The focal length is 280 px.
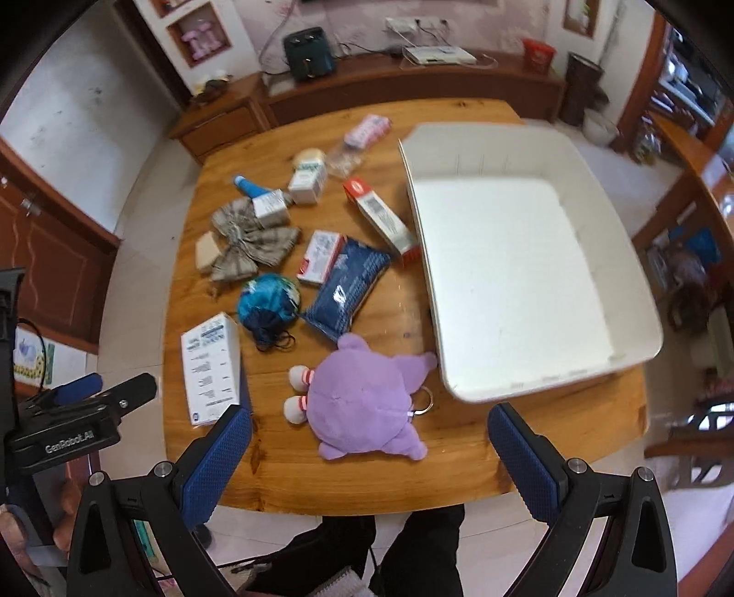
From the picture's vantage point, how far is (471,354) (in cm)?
28.2

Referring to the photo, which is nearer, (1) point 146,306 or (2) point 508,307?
(2) point 508,307

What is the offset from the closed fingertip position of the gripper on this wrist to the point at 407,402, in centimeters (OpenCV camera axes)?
(3.0, 3.1, 11.0)

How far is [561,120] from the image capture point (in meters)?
1.20

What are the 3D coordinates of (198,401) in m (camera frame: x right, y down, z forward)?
(-0.203, 0.090, 0.280)

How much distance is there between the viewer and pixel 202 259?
351 millimetres

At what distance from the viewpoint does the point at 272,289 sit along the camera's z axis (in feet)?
0.99

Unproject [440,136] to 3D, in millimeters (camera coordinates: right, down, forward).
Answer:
(88, -239, 296)

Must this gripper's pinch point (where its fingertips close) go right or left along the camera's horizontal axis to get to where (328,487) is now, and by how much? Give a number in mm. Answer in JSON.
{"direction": "left", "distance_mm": 47}

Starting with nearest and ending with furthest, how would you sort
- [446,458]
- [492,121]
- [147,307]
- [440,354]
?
[440,354], [446,458], [492,121], [147,307]

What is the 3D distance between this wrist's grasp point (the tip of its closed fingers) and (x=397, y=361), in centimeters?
12.1

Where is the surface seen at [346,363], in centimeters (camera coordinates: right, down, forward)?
(-2.2, 3.3, 24.0)

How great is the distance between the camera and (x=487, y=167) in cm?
33.9

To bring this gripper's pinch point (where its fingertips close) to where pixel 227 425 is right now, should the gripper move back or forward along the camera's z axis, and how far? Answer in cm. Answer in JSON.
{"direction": "back", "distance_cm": 4.2}

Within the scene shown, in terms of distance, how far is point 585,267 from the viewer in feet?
0.95

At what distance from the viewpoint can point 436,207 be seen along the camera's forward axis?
0.34 meters

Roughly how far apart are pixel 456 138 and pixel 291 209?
0.25 metres

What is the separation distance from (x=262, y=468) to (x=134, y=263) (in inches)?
73.95

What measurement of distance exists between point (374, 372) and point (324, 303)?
9.6cm

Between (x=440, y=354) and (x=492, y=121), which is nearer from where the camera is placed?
(x=440, y=354)

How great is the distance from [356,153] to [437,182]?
141 millimetres

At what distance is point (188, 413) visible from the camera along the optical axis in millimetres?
310

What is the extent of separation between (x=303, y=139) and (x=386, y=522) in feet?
3.55

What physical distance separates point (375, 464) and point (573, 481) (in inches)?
9.46

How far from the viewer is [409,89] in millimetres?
1106

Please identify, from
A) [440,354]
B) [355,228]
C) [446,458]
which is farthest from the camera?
[355,228]
